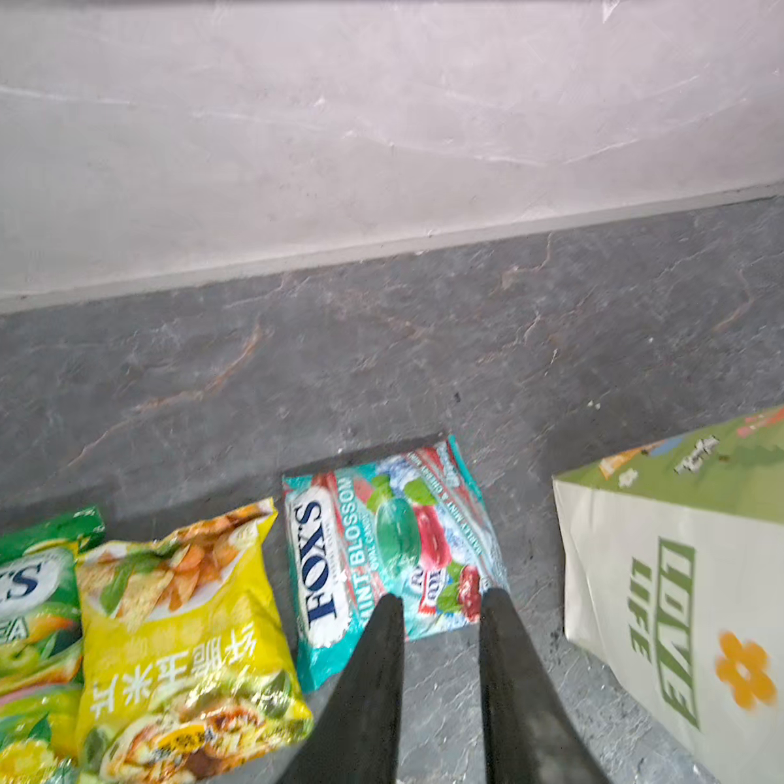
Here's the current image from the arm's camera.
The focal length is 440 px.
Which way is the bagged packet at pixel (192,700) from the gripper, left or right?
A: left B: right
A
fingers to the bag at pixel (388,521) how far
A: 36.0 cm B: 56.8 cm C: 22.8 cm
C
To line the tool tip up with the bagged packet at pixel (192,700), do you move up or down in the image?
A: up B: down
B
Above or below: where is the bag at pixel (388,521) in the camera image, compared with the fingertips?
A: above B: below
A
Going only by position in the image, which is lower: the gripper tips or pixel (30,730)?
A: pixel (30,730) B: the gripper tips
A
